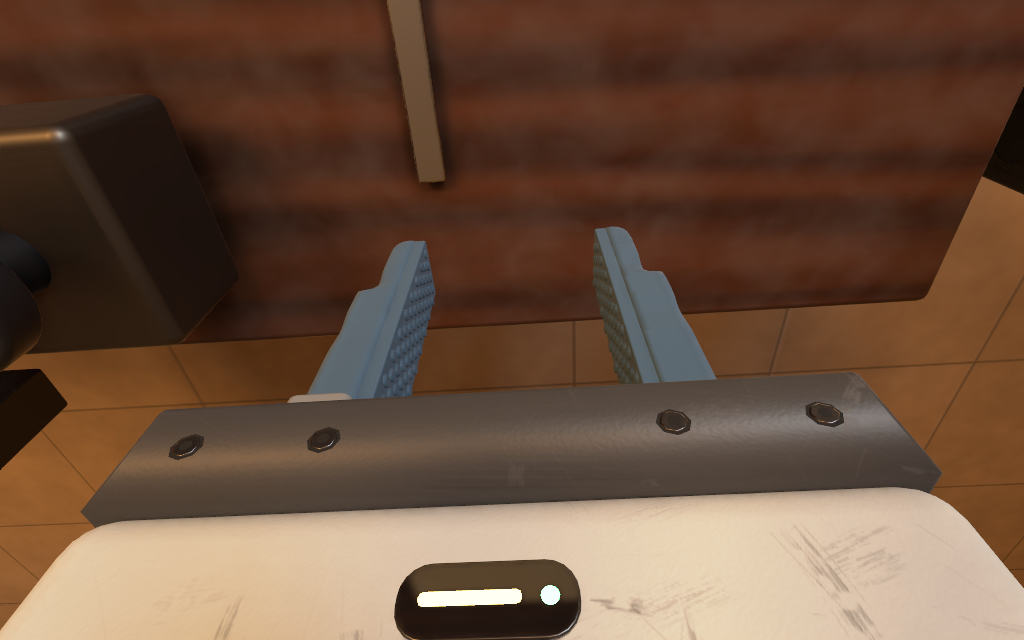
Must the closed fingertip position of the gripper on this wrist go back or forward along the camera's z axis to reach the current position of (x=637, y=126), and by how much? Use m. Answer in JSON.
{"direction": "forward", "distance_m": 0.142}

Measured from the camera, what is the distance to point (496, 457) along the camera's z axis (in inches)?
2.68

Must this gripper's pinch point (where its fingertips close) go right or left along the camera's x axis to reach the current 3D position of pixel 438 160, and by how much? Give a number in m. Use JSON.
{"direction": "left", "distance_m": 0.045}

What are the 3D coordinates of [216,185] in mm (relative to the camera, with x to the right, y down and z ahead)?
(-193, -88, 327)

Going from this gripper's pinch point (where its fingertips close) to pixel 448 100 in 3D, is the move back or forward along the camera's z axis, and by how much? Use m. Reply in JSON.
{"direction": "forward", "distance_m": 0.134}

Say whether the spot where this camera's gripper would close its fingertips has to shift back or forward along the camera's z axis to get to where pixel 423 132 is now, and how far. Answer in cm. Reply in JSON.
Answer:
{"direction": "forward", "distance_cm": 13.7}

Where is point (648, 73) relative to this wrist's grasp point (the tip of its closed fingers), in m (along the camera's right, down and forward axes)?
(0.078, -0.123, 0.125)

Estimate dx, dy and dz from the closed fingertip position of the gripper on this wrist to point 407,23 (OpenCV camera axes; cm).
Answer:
(-5.6, -13.9, 10.5)

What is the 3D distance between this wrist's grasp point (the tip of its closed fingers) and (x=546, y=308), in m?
0.22

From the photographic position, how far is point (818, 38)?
0.28 metres

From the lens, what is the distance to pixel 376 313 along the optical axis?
0.12m

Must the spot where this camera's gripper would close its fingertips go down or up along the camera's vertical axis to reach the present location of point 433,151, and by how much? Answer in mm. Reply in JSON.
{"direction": "up", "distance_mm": 84}

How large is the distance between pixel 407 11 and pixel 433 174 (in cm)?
8.7

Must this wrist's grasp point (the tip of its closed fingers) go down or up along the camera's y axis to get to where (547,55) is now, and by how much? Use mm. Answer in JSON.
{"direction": "up", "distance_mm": 130}

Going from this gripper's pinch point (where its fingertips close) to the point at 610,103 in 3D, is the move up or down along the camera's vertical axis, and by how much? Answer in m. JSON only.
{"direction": "up", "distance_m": 0.109}

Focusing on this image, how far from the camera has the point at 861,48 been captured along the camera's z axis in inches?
11.02

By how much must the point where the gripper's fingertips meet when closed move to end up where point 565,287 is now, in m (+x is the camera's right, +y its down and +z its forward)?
(0.039, -0.005, 0.206)

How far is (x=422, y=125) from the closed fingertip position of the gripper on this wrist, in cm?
17.4
